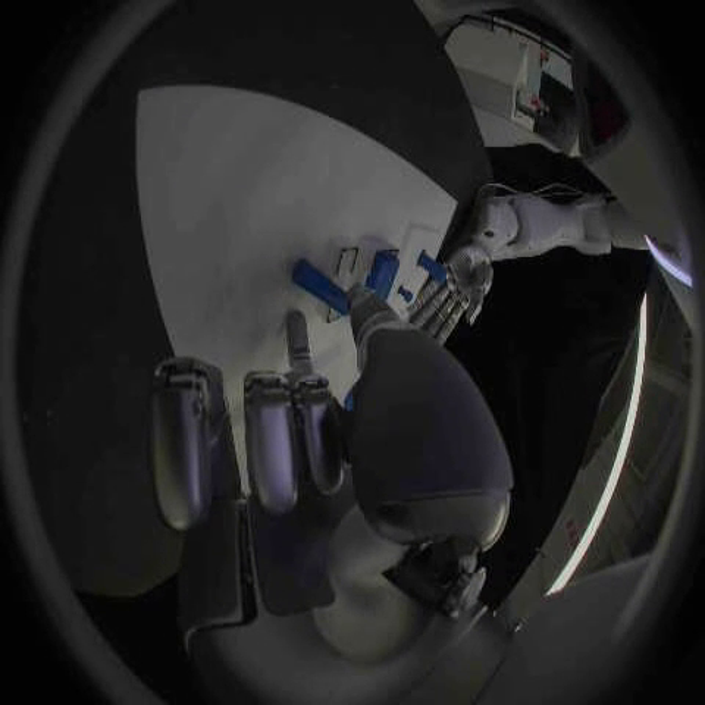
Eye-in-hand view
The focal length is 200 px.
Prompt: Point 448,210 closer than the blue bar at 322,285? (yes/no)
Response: No.

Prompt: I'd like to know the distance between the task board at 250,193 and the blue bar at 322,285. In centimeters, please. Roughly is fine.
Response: The distance is about 8 cm.

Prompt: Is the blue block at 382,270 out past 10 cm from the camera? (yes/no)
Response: Yes.

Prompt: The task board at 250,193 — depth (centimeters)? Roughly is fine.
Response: I'd estimate 9 cm.

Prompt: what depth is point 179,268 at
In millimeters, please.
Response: It's roughly 83 mm from the lens.

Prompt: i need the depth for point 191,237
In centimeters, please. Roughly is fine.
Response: 8 cm.

